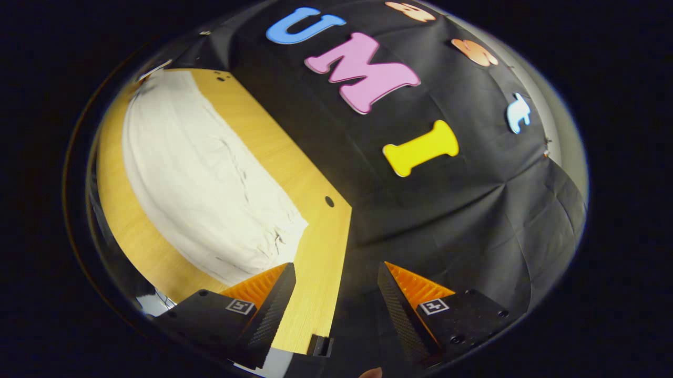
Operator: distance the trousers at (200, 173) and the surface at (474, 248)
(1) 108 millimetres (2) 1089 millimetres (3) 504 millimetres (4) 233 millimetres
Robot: 2
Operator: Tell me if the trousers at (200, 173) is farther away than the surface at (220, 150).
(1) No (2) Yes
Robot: 1
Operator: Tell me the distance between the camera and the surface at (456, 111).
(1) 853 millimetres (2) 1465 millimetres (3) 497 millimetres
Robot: 3
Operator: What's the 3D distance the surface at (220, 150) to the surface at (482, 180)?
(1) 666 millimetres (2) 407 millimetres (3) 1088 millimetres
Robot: 3
